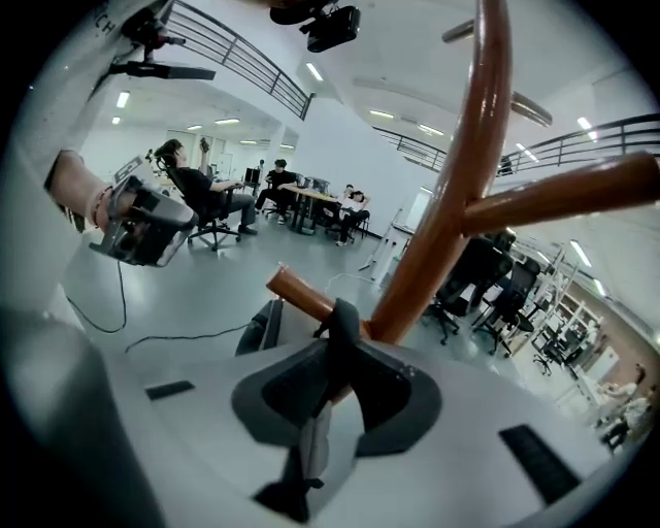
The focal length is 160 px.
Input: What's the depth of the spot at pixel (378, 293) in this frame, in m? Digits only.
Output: 1.849
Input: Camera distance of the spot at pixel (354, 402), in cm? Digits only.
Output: 71.2
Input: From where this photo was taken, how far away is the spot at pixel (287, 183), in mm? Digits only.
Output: 2816
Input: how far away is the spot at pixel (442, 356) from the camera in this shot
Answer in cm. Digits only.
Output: 117.8
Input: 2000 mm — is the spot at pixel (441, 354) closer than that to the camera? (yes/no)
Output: Yes
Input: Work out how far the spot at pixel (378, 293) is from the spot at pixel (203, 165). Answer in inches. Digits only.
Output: 102.8
